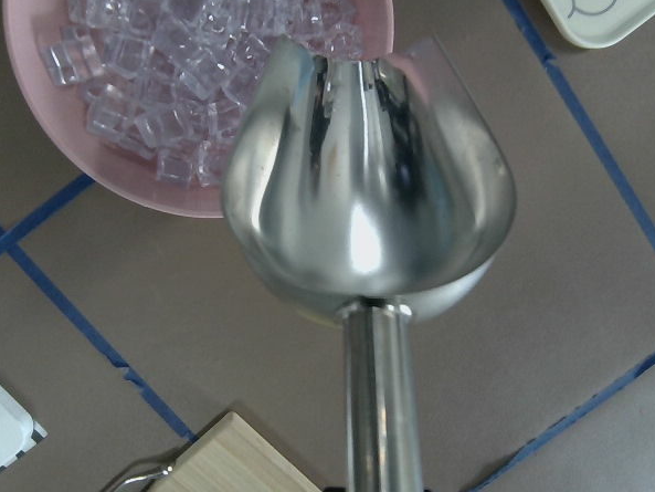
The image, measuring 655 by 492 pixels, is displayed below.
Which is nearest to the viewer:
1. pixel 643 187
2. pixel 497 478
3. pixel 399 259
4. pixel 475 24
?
pixel 399 259

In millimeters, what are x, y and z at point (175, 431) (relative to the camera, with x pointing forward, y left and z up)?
(410, 122, -148)

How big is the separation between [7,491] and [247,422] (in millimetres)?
198

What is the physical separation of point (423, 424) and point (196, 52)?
0.331 m

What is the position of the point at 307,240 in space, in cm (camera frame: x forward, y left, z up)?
(14.2, 0.6, 0.2)

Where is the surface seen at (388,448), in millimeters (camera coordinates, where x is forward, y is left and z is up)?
(108, -13, -43)

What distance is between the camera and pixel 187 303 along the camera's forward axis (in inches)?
15.39

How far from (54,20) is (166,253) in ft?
0.546

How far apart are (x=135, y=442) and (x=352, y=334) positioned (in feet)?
1.148

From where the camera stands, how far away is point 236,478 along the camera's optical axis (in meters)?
0.405

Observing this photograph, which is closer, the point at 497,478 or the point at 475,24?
the point at 475,24

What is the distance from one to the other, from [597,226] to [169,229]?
333mm

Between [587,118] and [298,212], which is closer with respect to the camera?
[298,212]

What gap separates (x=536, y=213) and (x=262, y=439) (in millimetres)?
283

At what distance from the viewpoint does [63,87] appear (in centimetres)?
29.0

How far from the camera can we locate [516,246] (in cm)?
40.3

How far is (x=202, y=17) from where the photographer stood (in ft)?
0.982

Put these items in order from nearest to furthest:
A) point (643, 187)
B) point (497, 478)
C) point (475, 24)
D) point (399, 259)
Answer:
point (399, 259), point (475, 24), point (643, 187), point (497, 478)

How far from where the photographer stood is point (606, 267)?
41.3cm

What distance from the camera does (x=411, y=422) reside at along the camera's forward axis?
0.379 feet

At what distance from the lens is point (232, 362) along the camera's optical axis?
40.3 cm

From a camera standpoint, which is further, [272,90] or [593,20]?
[593,20]

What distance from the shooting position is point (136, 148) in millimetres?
309
